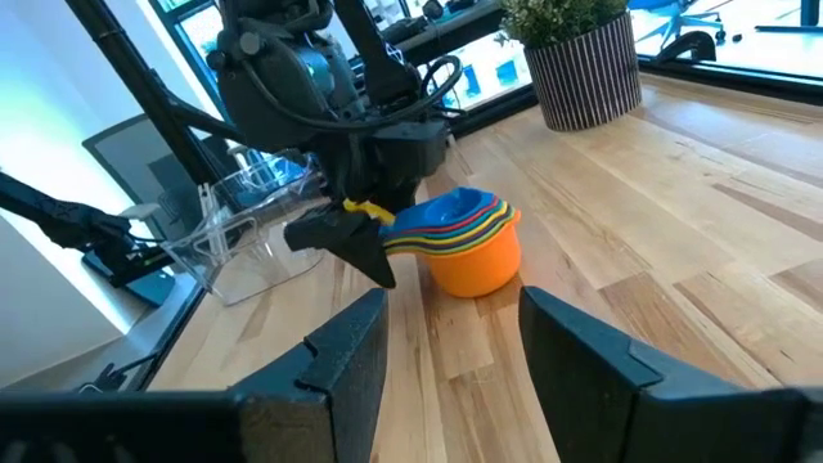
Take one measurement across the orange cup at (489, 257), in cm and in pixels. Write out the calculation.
True size ≈ 7.7 cm
Edges: (437, 283), (518, 244)
Apparent size = √((518 - 437)² + (283 - 244)²) = 90 px
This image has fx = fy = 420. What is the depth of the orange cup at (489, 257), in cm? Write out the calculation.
Depth = focal length × true size / apparent size = 420 × 7.7 / 90 = 35.9 cm
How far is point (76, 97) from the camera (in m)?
2.72
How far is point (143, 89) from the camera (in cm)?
64.5
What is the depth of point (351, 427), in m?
0.07
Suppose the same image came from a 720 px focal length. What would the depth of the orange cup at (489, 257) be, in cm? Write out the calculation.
Depth = focal length × true size / apparent size = 720 × 7.7 / 90 = 61.6 cm
